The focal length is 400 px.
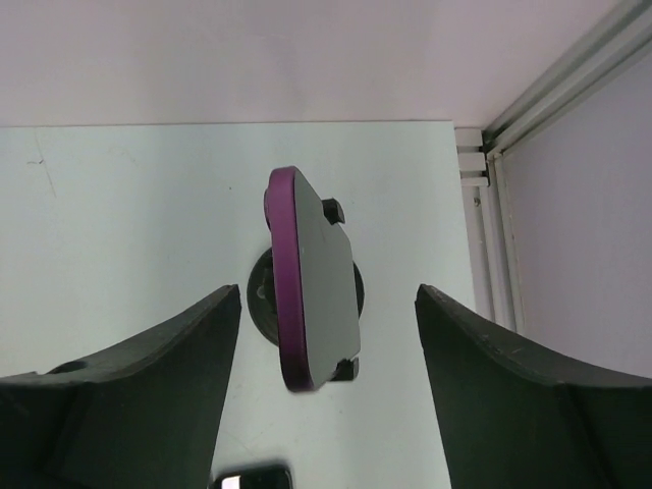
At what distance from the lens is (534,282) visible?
1.367 ft

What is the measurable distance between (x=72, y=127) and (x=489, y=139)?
1.472 ft

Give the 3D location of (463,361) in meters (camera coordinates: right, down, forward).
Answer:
(0.032, 0.028, 0.097)

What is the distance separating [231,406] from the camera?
369mm

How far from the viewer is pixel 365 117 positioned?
0.420 meters

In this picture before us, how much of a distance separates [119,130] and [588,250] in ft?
1.498

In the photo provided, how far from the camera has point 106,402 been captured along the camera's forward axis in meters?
0.061

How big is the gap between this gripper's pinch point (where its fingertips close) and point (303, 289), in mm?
35

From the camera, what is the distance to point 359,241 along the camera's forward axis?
0.409 meters

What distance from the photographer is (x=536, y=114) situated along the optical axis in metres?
0.381

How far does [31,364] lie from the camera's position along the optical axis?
357mm

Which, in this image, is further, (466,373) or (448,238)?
(448,238)

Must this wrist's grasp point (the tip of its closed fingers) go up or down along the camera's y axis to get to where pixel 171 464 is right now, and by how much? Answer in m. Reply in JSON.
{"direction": "down", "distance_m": 0.030}

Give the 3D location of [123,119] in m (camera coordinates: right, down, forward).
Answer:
(-0.203, -0.125, 0.387)

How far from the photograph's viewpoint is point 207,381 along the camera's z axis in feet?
0.356

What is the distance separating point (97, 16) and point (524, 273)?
0.440m

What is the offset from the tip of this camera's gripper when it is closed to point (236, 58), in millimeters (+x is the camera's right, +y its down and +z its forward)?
(-71, -163, 157)

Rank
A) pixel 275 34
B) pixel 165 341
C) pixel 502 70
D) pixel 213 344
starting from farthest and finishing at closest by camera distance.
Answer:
pixel 502 70 > pixel 275 34 > pixel 213 344 > pixel 165 341

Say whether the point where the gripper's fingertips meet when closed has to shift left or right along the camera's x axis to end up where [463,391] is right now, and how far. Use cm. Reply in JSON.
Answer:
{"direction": "right", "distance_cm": 3.4}

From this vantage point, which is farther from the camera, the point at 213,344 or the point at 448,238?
the point at 448,238

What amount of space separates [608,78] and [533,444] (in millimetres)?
346

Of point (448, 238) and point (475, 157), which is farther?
point (475, 157)

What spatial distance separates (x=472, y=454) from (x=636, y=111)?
312 millimetres

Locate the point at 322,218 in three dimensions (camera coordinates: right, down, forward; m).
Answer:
(-0.003, -0.012, 0.165)

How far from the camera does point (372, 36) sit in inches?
11.48

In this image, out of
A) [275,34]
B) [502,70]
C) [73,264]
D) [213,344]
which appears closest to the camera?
[213,344]

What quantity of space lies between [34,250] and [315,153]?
0.288 m
